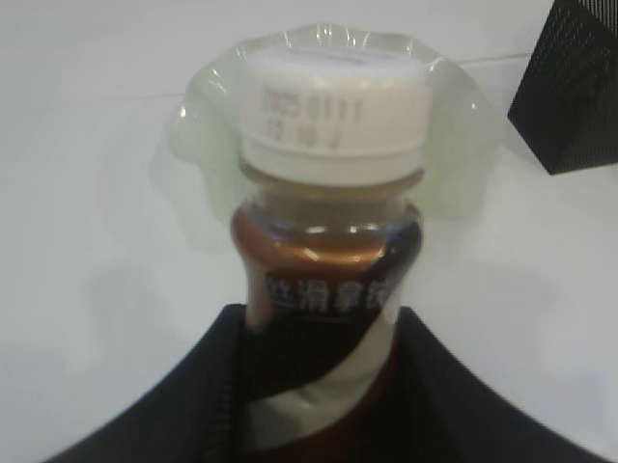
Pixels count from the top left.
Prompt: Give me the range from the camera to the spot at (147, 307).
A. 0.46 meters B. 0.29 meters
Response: B

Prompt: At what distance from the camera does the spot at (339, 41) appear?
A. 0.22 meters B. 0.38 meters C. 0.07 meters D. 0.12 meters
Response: B

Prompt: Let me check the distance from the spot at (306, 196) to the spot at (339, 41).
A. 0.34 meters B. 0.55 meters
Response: A

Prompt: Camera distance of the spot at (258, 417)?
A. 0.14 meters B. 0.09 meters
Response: B

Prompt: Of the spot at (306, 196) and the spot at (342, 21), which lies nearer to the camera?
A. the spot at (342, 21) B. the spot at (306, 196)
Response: B

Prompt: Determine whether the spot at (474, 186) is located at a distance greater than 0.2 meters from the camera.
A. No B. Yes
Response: B

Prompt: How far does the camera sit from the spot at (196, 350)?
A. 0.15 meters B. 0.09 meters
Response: B

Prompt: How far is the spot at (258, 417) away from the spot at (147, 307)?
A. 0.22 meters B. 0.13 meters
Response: A

